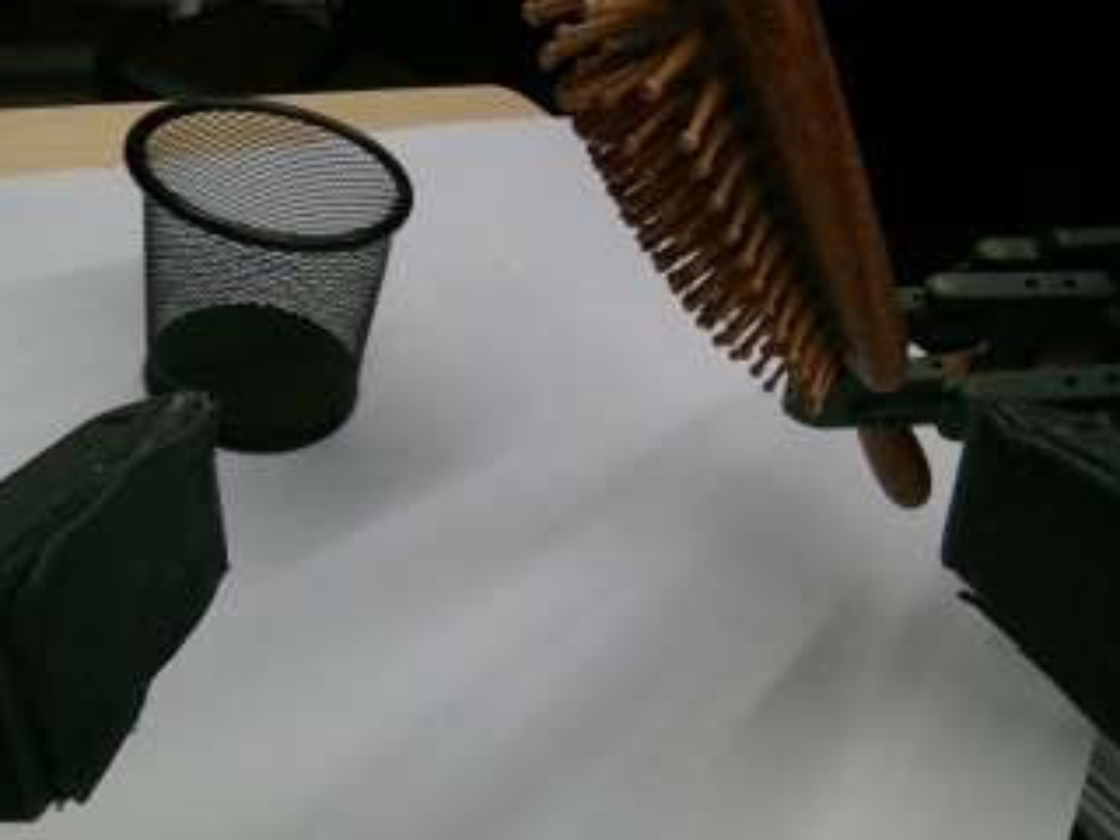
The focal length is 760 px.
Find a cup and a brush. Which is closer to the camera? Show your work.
Cup: pixel (274, 190), depth ≈ 28.2 cm
Brush: pixel (768, 299), depth ≈ 15.6 cm
Depths: 15.6 < 28.2
Closer: brush
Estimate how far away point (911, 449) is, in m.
0.24
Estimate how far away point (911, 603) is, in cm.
34.8
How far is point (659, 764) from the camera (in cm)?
25.2
